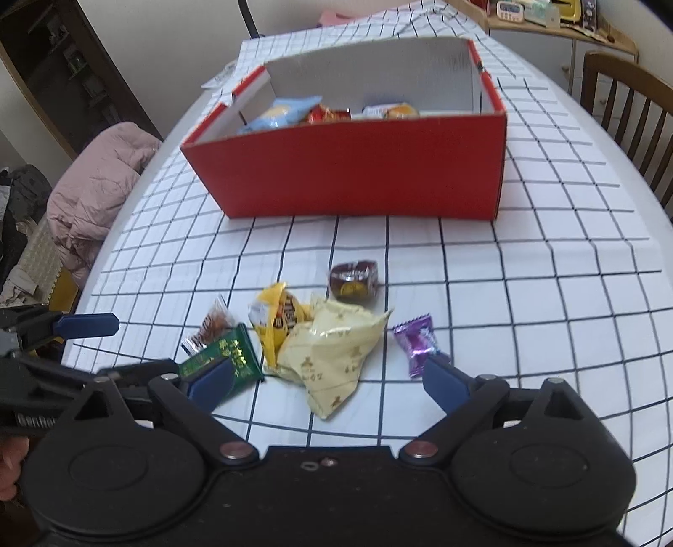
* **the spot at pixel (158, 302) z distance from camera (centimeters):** 31
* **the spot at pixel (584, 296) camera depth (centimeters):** 19
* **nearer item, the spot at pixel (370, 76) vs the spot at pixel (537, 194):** spot at pixel (537, 194)
